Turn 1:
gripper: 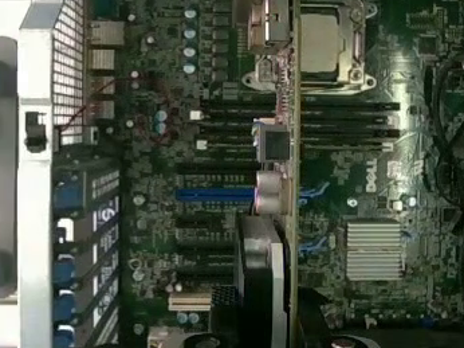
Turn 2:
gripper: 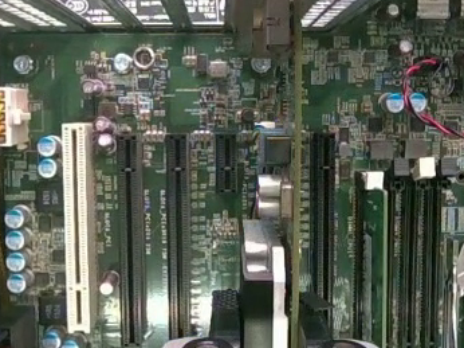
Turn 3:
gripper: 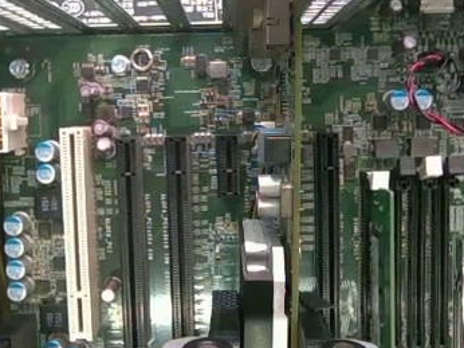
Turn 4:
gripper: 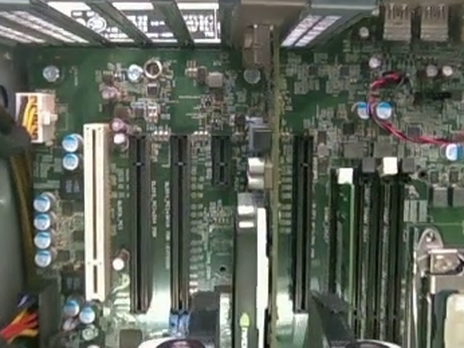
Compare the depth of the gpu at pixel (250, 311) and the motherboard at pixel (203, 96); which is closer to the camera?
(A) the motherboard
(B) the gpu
B

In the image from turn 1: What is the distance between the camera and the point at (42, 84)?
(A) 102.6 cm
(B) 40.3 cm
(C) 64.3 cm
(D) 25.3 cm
D

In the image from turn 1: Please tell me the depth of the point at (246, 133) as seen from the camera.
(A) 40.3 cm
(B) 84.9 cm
A

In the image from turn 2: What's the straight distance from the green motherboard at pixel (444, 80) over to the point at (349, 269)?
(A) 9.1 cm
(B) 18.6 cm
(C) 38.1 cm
A

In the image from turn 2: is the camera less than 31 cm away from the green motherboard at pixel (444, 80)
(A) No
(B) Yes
B

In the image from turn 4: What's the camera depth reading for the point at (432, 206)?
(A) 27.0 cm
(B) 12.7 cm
A

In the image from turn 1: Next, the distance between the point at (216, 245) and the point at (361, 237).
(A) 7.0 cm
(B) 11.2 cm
B

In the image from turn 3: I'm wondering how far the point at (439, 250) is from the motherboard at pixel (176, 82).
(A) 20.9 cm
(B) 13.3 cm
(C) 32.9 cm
B

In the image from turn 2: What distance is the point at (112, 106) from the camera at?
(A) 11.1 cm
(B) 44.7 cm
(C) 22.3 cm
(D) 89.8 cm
C

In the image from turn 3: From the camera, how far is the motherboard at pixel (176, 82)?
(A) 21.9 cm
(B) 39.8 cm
A

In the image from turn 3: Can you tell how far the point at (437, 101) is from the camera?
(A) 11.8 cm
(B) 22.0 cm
B

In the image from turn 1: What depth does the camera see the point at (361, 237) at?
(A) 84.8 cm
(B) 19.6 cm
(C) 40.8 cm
C

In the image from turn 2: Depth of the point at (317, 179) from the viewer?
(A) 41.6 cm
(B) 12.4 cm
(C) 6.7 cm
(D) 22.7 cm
D

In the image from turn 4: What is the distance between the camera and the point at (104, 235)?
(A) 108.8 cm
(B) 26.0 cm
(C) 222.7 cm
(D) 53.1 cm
B

